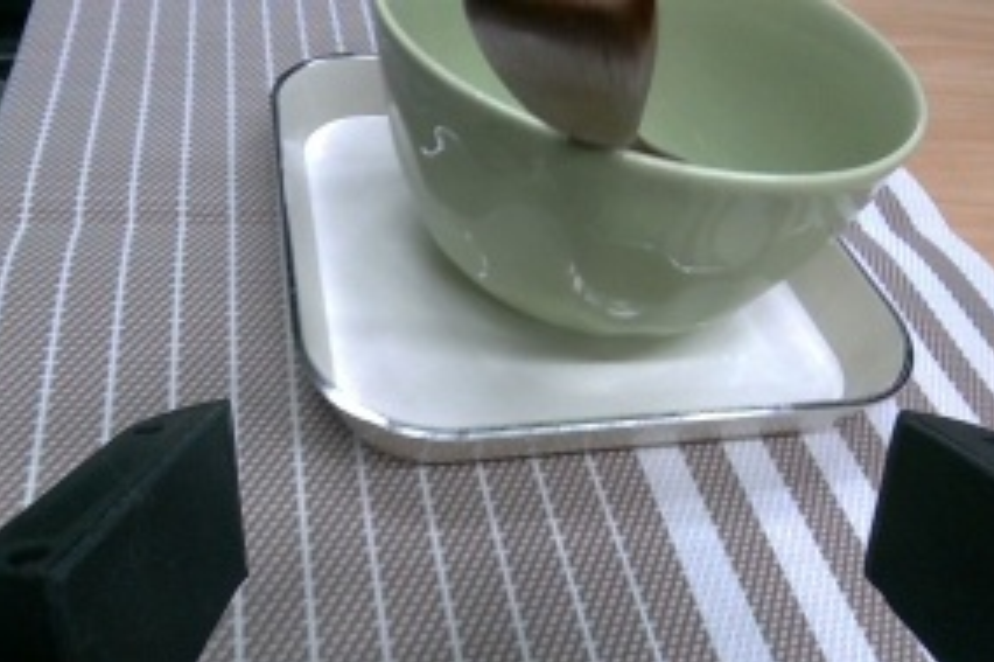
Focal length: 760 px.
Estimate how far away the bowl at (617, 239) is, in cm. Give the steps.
Actual size ~ 9.8 cm
Edge pixels: (404, 168), (890, 168)
Size in the image = 890 - 404 = 486 px
Distance = focal length * actual size / size in the image = 760 * 9.8 / 486 = 15.3 cm
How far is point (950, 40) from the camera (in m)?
0.387
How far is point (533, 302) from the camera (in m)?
0.174
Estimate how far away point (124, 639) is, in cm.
6.9
